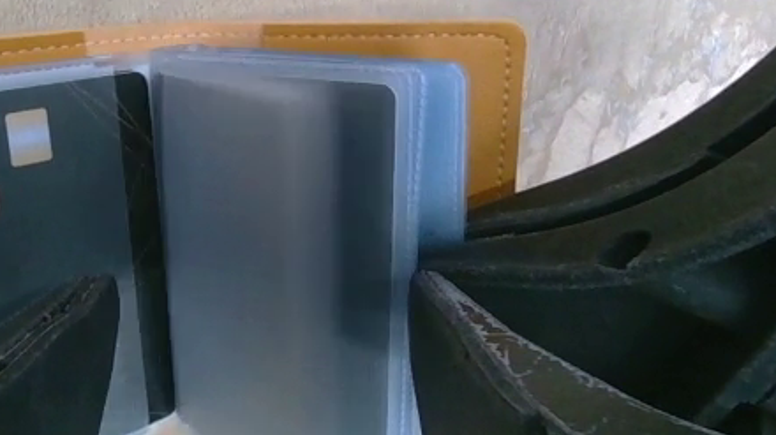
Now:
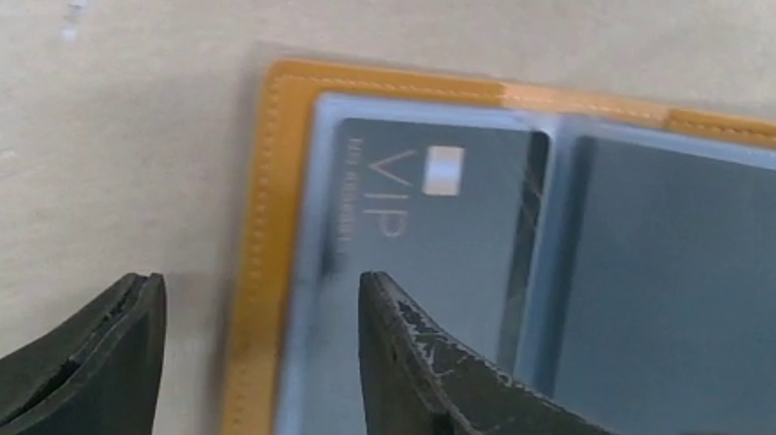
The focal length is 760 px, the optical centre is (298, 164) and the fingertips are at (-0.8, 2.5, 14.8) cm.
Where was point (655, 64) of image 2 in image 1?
out of view
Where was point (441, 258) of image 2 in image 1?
[53, 227]
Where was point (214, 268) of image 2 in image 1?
out of view
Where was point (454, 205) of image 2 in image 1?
[51, 170]
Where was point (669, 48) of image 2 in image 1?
out of view
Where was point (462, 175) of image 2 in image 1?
[52, 136]
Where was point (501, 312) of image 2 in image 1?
[133, 266]
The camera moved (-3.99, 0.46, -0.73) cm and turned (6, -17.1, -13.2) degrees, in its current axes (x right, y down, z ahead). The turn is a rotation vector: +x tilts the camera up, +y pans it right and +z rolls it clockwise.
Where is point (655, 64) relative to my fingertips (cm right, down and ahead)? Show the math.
In image 1: out of view, so can't triangulate
Depth: about 18.7 cm
Right of the camera = (x - centre x) * depth / focal length = (655 - 298) * 18.7 / 760 = 8.8 cm
Down from the camera = (y - centre y) * depth / focal length = (64 - 164) * 18.7 / 760 = -2.5 cm
Offset = (right, down, depth) - fingertips = (8.8, -2.5, 18.7) - (-0.8, 2.5, 14.8) = (9.6, -5.0, 3.9) cm
Is that point where the fingertips would close? no
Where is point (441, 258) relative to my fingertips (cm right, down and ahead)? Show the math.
In image 1: (53, 227)
Lens distortion: small
Corrected for the turn = (53, 227) rotated by (-6, 17.1, 13.2) degrees = (268, 273)
Shift in x = 268 - 441 = -173 px
Pixels from centre = 268 - 298 = -30 px
Depth = (focal length * move right - pixels from centre * move ahead) / shift = (760 * (-3.99) - (-30) * (-0.73)) / (-173) = (-3032.4 - 21.9) / (-173) = -3054.3 / (-173) = 17.7 cm
Right of the camera = (x - centre x) * depth / focal length = (441 - 298) * 17.7 / 760 = 3.3 cm
Down from the camera = (y - centre y) * depth / focal length = (258 - 164) * 17.7 / 760 = 2.2 cm
Offset = (right, down, depth) - fingertips = (3.3, 2.2, 17.7) - (-0.8, 2.5, 14.8) = (4.1, -0.3, 2.9) cm
Is that point where the fingertips would close? no
